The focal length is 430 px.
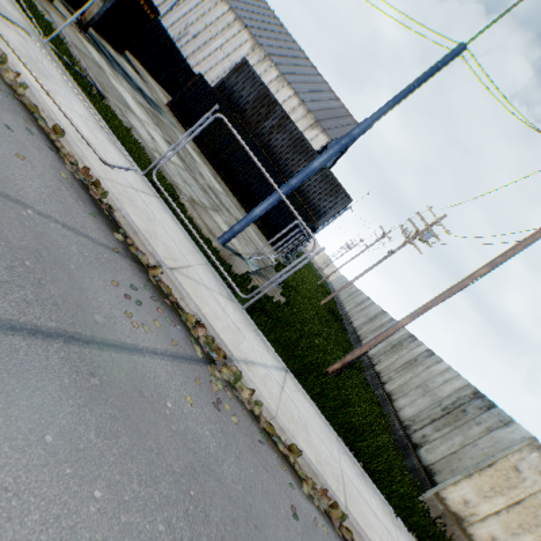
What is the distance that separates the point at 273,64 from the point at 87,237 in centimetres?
5591

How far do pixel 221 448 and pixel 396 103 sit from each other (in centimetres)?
1035

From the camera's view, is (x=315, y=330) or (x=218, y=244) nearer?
(x=218, y=244)

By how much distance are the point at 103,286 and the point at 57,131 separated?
342 cm

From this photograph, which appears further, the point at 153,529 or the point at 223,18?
the point at 223,18

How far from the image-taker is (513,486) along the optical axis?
472 inches

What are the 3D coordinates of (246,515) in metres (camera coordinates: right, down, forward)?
(-0.25, 2.63, 4.40)

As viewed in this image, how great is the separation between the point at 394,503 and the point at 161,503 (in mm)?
8771

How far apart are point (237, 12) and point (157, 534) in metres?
63.1

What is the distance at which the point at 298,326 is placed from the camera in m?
14.3

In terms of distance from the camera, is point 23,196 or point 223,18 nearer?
point 23,196

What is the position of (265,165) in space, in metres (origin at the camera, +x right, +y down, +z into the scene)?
(-0.47, -6.57, 28.74)

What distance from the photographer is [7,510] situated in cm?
216

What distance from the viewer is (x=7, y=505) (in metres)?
2.18

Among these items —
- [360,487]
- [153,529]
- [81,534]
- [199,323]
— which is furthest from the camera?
[360,487]

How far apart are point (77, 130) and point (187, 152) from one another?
14.5m

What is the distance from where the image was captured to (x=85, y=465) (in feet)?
9.48

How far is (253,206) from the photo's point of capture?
2891 cm

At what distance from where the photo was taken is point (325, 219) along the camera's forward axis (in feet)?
102

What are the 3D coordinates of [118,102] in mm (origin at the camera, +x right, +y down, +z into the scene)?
(-4752, -5148, 13444)

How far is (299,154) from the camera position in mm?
31055

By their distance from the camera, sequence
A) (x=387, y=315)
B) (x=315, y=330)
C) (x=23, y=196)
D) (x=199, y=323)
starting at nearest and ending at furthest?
(x=23, y=196)
(x=199, y=323)
(x=315, y=330)
(x=387, y=315)

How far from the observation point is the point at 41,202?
5018 millimetres
